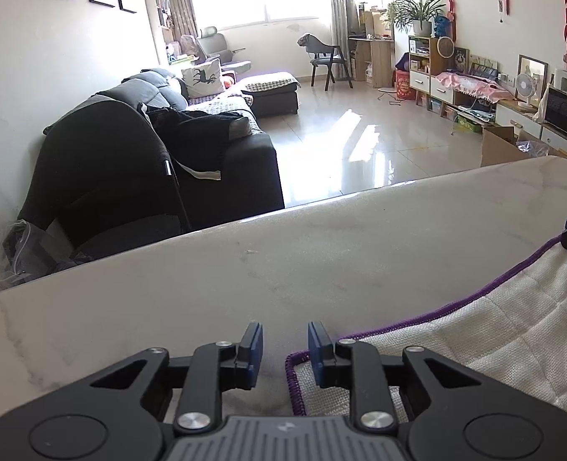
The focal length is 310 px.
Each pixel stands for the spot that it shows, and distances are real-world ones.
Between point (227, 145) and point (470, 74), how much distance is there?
2655mm

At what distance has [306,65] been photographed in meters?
4.181

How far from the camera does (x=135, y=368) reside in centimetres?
7.9

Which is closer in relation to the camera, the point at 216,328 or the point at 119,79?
the point at 216,328

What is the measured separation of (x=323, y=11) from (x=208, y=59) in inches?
74.36

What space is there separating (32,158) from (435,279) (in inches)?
46.41

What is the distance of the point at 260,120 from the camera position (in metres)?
2.952

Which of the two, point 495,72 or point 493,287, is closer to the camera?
point 493,287

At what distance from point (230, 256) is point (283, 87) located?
9.730 feet

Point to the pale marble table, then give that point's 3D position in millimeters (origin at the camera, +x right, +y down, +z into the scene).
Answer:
[211, 277], at (-54, 34, 225)

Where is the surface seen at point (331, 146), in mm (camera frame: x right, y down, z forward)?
(359, -638, 2290)

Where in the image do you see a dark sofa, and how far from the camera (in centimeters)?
(254, 173), 96.7 centimeters

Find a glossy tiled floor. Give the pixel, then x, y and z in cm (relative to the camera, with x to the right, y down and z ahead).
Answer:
(357, 143), at (56.8, -67.9, 230.0)

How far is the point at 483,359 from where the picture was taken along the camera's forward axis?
0.458 ft

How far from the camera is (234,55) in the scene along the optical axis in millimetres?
4012

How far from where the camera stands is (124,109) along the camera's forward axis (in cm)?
74.9

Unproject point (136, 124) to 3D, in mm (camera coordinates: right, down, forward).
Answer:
(-405, -301, 759)

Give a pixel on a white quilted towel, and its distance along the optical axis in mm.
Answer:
[495, 336], 149 mm

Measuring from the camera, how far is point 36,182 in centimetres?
69.4

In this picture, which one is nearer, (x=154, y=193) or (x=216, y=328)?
(x=216, y=328)

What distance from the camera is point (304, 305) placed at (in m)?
0.193
